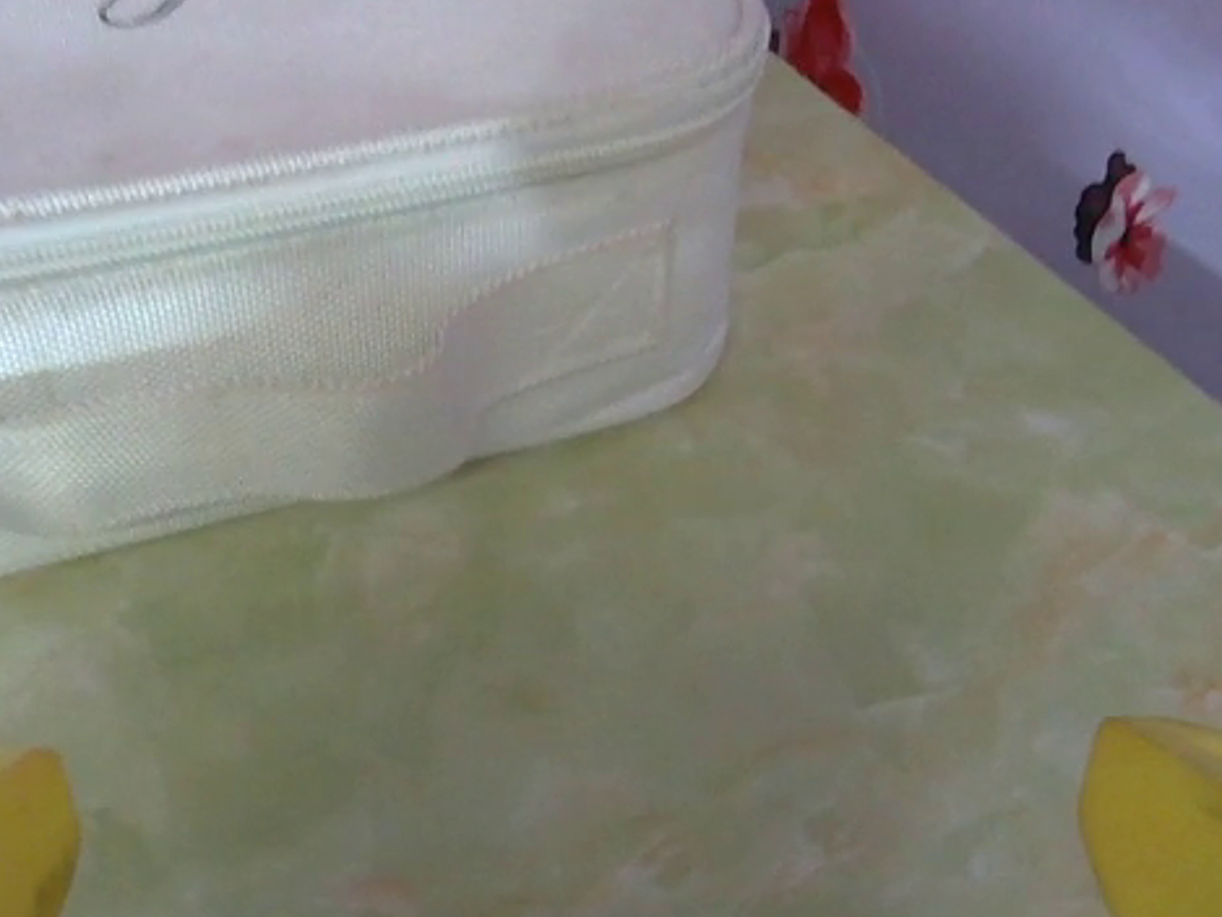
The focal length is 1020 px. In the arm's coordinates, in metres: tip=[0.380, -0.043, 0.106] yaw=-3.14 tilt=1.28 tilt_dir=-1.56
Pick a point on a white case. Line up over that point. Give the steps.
White case: at (212, 149)
Spot straight below the gripper: below the image
Gap right in the image ≈ -0.063 m
Gap up in the image ≈ 0.119 m
Image right, in the arm's axes = (cos(yaw), sin(yaw)) = (cos(-3.14), sin(-3.14)) = (-1.000, -0.002)
Image up, in the arm's axes = (-sin(yaw), cos(yaw)) = (0.002, -1.000)
Move = gap right × image right + gap up × image up = -0.063 × (-1.000, -0.002) + 0.119 × (0.002, -1.000) = (0.063, -0.119) m
Target = tip + move = (0.380, -0.043) + (0.063, -0.119) = (0.443, -0.162) m
Length of the move = √(0.063² + (-0.119)²) = 0.135 m
Already lined up (within 0.02 m)? 0.135 ≥ 0.02, so no
